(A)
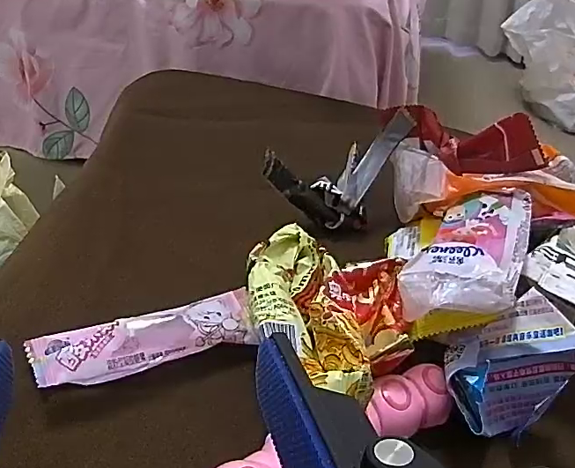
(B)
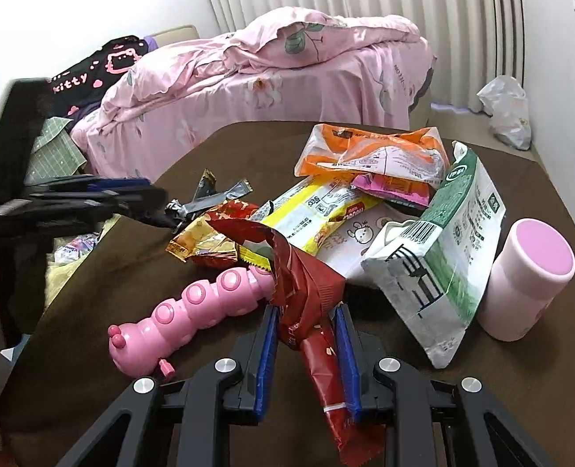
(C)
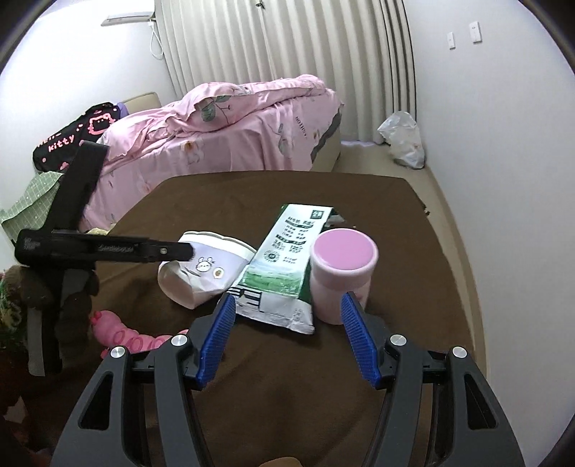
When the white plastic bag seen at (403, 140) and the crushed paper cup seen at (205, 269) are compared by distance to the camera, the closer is the crushed paper cup.
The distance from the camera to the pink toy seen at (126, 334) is 14.6 centimetres.
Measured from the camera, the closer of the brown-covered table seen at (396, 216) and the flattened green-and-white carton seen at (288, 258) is the flattened green-and-white carton.
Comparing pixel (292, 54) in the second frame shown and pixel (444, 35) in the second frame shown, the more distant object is pixel (444, 35) in the second frame shown.
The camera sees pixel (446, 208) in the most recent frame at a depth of 98.3 centimetres.
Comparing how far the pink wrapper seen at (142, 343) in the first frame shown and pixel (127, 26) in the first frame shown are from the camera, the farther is pixel (127, 26) in the first frame shown.
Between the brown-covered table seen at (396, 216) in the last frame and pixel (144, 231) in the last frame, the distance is 38.8 centimetres.
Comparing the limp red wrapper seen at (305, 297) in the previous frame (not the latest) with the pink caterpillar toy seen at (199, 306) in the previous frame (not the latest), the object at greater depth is the pink caterpillar toy.
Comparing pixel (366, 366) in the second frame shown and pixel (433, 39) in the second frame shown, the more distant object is pixel (433, 39) in the second frame shown.
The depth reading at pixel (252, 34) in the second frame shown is 47.1 centimetres.
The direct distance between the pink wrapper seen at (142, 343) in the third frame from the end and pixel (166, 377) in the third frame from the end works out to 2.3 centimetres.
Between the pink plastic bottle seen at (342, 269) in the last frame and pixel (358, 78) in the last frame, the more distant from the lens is pixel (358, 78) in the last frame.
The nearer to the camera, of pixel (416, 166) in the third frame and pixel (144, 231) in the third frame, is pixel (144, 231) in the third frame.
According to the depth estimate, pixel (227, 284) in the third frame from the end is 30.0 centimetres from the camera.
